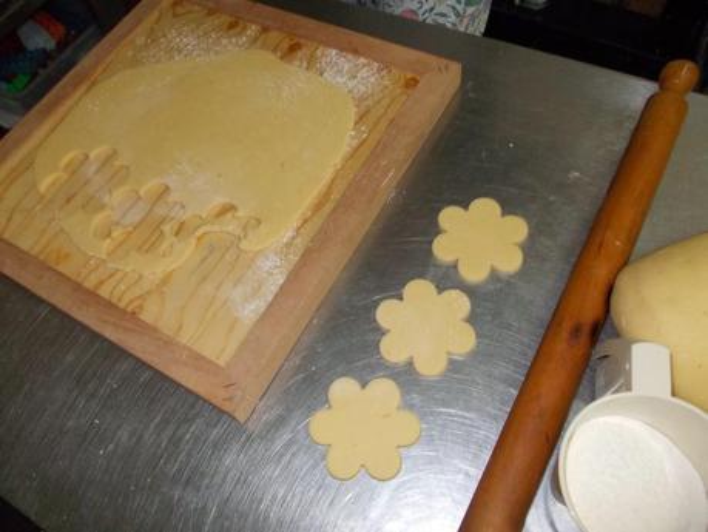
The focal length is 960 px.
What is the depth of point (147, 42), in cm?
89.8
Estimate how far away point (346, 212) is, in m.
0.769
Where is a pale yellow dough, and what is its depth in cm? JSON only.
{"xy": [216, 136], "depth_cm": 82.9}
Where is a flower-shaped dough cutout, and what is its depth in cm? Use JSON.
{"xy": [364, 429], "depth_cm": 70.3}
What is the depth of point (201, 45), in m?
0.890
